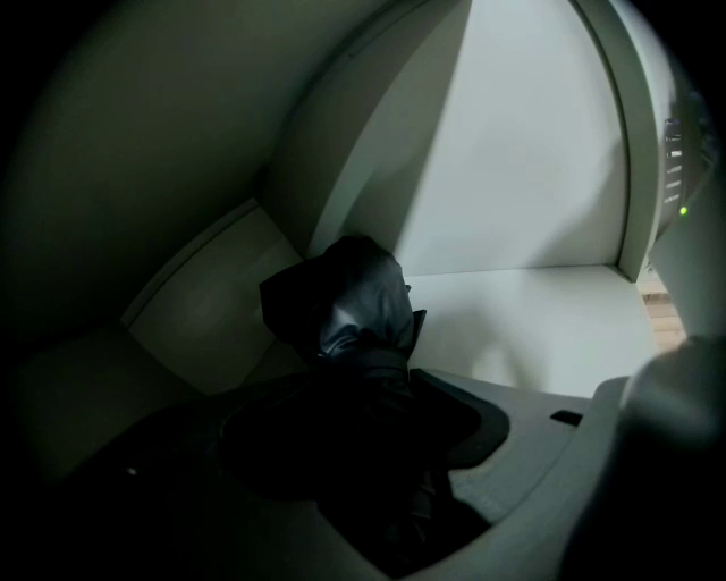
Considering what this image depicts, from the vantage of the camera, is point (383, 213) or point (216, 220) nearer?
point (383, 213)

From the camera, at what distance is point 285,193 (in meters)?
0.201

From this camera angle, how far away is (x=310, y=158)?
0.470 ft

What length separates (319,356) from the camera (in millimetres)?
103

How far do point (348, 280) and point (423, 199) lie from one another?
0.087 meters

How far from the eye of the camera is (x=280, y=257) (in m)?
0.285

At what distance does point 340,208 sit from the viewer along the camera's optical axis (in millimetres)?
173

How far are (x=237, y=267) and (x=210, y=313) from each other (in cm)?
8.5

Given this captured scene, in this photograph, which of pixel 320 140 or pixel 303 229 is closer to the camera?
pixel 320 140

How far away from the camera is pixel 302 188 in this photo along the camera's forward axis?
18.0 centimetres

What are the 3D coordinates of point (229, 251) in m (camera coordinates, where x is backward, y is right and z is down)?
(-0.228, -0.214, -0.060)

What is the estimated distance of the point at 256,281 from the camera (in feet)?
0.852

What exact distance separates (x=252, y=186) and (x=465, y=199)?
10.67 inches

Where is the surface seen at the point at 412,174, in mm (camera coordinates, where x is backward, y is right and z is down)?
(-111, 36, -85)

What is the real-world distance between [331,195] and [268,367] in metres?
0.270

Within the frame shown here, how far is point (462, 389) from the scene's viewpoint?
0.075m

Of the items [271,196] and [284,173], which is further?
[271,196]

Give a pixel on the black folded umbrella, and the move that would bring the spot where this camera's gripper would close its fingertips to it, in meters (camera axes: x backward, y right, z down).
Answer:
(347, 301), offset (0.004, -0.018, -0.046)
